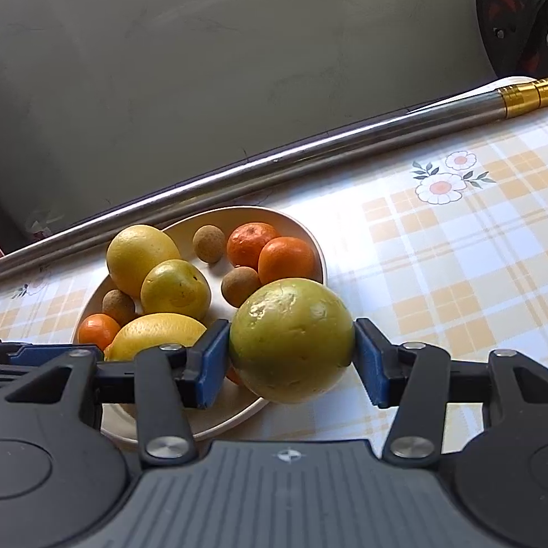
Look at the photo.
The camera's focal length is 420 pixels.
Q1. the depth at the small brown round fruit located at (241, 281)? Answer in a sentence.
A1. Looking through the camera, the small brown round fruit located at (241, 281) is about 10.3 inches away.

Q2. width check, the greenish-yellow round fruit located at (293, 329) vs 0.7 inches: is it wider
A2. yes

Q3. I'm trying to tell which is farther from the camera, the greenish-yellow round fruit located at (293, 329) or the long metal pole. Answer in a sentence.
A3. Given the greenish-yellow round fruit located at (293, 329) and the long metal pole, the farther one from the lens is the long metal pole.

